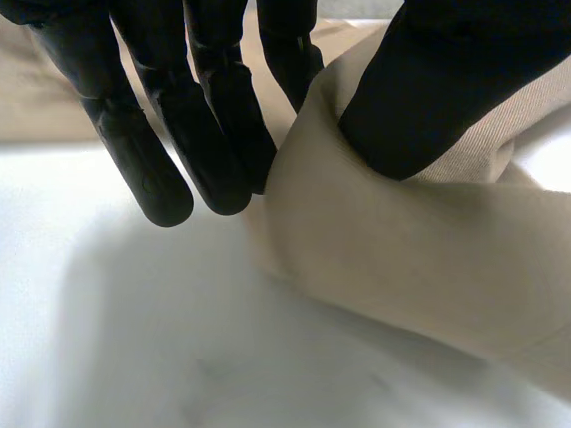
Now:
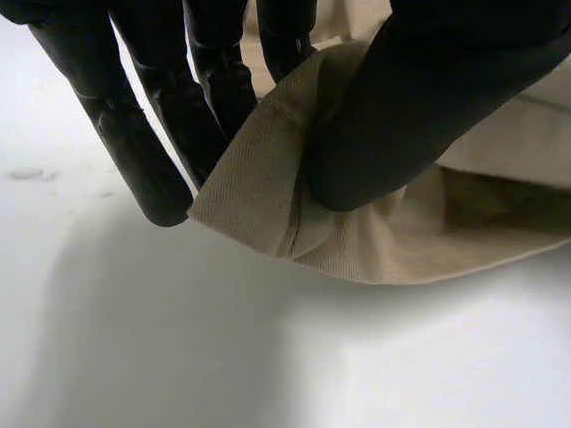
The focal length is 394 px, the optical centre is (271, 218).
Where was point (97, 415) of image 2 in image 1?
out of view
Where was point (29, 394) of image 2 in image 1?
out of view
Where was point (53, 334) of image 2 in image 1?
out of view
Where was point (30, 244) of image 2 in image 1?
out of view
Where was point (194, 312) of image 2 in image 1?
out of view
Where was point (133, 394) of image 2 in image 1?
out of view
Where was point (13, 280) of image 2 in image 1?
out of view
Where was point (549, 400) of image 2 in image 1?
out of view
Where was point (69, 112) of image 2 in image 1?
out of view
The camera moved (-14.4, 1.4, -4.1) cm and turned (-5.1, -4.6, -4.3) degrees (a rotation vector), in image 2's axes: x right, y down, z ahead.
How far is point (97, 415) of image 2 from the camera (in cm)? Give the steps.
Match in image 1: out of view, so can't triangulate
Estimated depth: about 13.0 cm
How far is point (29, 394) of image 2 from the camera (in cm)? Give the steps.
Match in image 1: out of view, so can't triangulate
Estimated depth: about 13.6 cm
